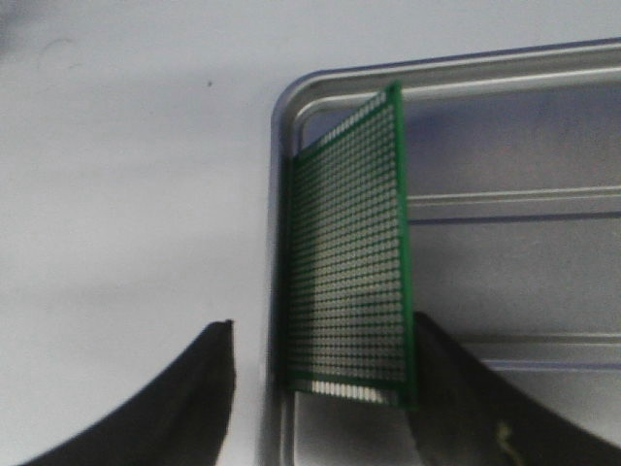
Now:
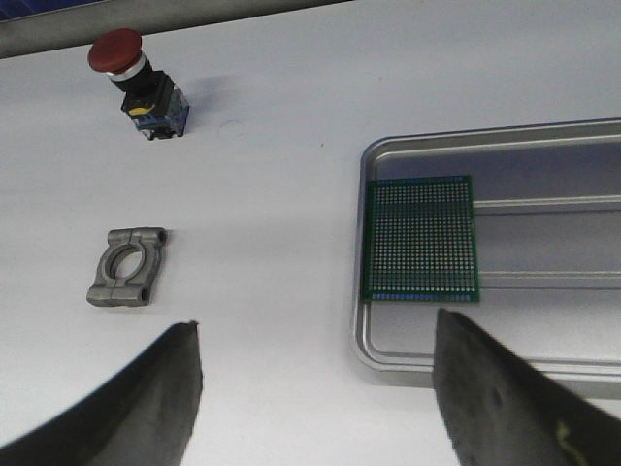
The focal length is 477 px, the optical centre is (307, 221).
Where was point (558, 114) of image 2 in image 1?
[614, 16]
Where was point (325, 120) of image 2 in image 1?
[213, 36]
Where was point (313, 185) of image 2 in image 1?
[197, 163]
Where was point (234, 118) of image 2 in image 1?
[64, 36]
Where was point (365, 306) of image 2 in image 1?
[287, 399]
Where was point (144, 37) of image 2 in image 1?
out of view
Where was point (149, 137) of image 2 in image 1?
out of view
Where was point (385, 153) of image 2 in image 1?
[314, 102]
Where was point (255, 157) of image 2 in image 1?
[100, 109]
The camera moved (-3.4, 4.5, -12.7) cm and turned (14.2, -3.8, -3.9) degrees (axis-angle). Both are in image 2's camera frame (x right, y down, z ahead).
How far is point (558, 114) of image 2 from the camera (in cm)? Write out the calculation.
In image 1: (614, 16)
Lens distortion: small
With the camera's turn undone = (614, 16) rotated by (-14.2, 3.8, 3.9) degrees = (647, 160)
Parallax in x = 647 - 558 = 89 px
Pixels from centre = 647 - 307 = 340 px
Depth = (focal length × move right - pixels from centre × move ahead) / parallax = (477 × (-3.4) - 340 × (-12.7)) / 89 = (-1621.8 - (-4318)) / 89 = 2696.2 / 89 = 30.3 cm
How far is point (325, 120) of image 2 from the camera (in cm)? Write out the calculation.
In image 1: (213, 36)
Lens distortion: small
With the camera's turn undone = (213, 36) rotated by (-14.2, 3.8, 3.9) degrees = (258, 159)
Parallax in x = 258 - 325 = -67 px
Pixels from centre = 258 - 307 = -49 px
Depth = (focal length × move right - pixels from centre × move ahead) / parallax = (477 × (-3.4) - (-49) × (-12.7)) / (-67) = (-1621.8 - 622.3) / (-67) = -2244.1 / (-67) = 33.5 cm
